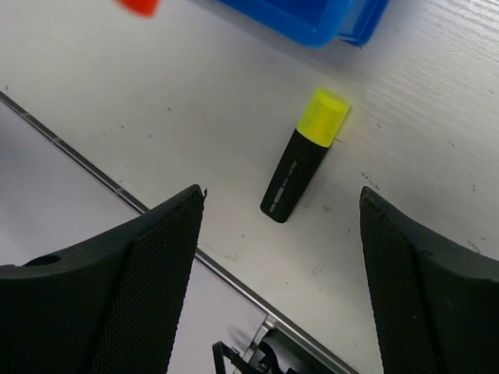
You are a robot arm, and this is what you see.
how far to the yellow-capped marker near (317, 129) from the fingertips approximately 4.2 in
